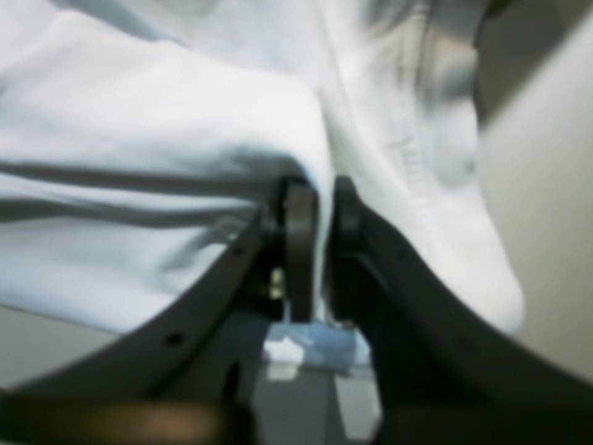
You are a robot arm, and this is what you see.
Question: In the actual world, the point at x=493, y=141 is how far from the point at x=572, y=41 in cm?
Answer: 5.2

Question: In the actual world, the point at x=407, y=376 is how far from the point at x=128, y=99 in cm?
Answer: 14.4

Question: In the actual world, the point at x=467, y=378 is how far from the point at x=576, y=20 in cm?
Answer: 17.1

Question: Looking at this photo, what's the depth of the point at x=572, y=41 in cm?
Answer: 13.8

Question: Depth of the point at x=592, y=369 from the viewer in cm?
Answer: 15.0

